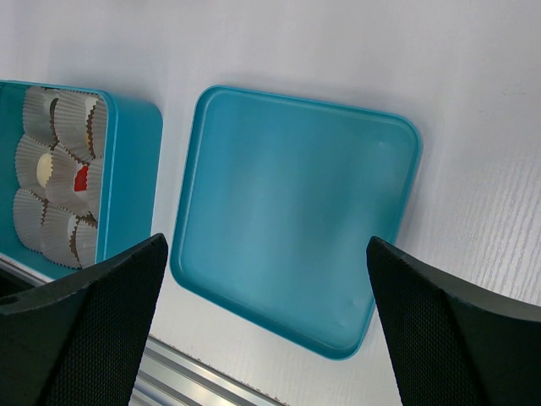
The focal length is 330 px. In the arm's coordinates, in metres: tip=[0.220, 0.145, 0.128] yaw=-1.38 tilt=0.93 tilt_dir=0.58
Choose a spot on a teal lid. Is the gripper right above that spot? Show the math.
Teal lid: pixel (296, 211)
Going straight down, the gripper lands at: (335, 221)
Error right in the image ≈ -0.031 m
Error up in the image ≈ 0.006 m
Image right, in the arm's axes = (cos(yaw), sin(yaw)) = (cos(-1.38), sin(-1.38)) = (0.190, -0.982)
Image up, in the arm's axes = (-sin(yaw), cos(yaw)) = (0.982, 0.190)
Move = error right * image right + error up * image up = -0.031 * (0.190, -0.982) + 0.006 * (0.982, 0.190) = (0.000, 0.032) m
Target = tip + move = (0.220, 0.145) + (0.000, 0.032) = (0.220, 0.177) m
Length of the move = sqrt(0.000^2 + 0.032^2) = 0.032 m
Lined up (within 0.02 m)? 0.032 >= 0.02, so no
